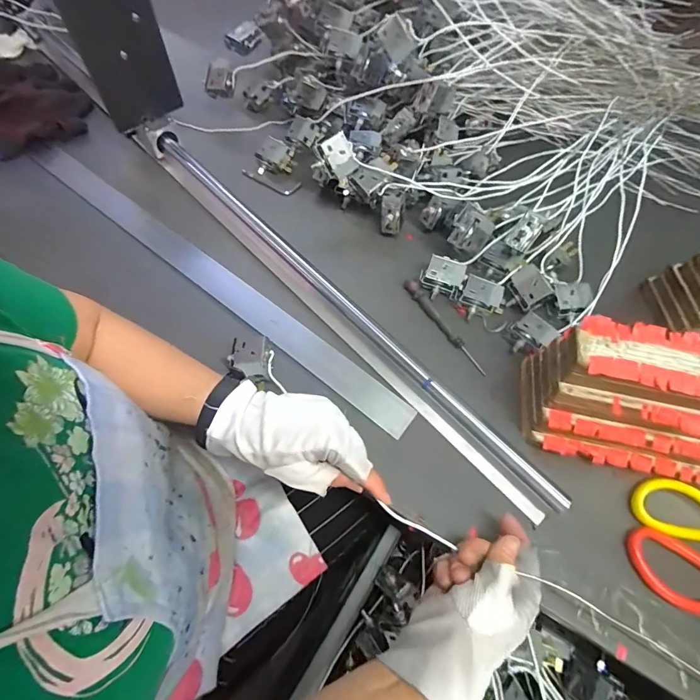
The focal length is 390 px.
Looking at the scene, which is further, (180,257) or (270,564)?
(180,257)

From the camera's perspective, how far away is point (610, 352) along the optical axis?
313 millimetres

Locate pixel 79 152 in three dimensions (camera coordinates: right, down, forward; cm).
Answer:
(-39.5, -28.9, 57.3)

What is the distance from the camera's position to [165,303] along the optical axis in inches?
18.34

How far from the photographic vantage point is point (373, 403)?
409mm

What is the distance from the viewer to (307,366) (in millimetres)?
426

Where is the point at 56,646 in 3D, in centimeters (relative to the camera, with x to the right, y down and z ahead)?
(-13.0, 13.2, 17.5)

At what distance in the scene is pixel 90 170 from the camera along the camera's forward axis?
55.6cm

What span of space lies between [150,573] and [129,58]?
0.57 m

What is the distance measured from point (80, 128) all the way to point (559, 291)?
712 mm

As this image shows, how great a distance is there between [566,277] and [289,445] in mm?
380

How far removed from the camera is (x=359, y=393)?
413 millimetres

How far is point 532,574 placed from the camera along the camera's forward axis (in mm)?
310

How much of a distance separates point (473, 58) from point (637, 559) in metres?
0.63

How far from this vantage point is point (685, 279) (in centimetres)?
43.2

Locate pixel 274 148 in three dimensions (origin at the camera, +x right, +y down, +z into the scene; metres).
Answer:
(-0.109, -0.288, 0.563)

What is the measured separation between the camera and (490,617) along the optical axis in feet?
0.85

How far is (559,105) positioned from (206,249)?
0.54 meters

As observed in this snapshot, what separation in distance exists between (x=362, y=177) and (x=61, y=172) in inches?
16.84

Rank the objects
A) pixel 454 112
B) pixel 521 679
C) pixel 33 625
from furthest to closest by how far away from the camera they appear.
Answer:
pixel 454 112 → pixel 521 679 → pixel 33 625

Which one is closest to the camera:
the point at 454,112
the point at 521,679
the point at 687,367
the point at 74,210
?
the point at 687,367

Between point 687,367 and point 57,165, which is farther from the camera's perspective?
point 57,165

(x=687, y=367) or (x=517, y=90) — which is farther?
(x=517, y=90)
